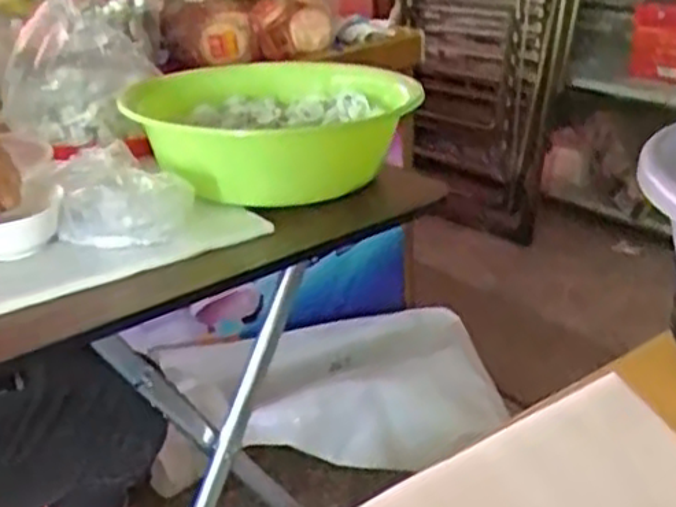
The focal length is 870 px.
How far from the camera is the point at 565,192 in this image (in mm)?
2514

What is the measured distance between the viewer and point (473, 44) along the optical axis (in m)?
2.518

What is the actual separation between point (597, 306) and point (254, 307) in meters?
0.850

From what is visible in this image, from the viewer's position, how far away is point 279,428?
1.411m

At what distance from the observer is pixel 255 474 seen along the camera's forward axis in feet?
3.845

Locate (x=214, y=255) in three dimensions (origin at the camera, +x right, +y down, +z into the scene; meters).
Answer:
(-0.125, 0.002, 0.872)

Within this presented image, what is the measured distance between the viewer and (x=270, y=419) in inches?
55.18

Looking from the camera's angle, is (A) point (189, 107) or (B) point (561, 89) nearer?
(A) point (189, 107)

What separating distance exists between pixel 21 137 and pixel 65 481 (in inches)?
17.53

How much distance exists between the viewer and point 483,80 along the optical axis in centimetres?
259.7

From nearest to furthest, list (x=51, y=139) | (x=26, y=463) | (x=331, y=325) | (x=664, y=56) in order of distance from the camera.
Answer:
(x=26, y=463)
(x=51, y=139)
(x=331, y=325)
(x=664, y=56)

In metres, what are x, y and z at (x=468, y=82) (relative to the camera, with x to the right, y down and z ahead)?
(0.386, -0.507, 2.592)

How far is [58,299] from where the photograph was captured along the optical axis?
78.6 cm

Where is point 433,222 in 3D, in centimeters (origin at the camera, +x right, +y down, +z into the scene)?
(21.5, -6.9, 195.2)

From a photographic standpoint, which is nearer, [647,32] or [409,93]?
[409,93]

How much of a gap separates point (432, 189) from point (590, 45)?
192.0 centimetres

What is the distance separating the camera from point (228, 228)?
35.51 inches

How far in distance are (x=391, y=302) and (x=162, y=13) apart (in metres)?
0.731

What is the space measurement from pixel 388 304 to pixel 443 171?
52.9cm

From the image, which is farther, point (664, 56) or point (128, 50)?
point (664, 56)

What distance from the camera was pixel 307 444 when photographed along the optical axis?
56.51 inches

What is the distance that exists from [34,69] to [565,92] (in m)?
1.778

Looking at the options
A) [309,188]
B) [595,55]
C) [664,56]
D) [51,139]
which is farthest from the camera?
[595,55]
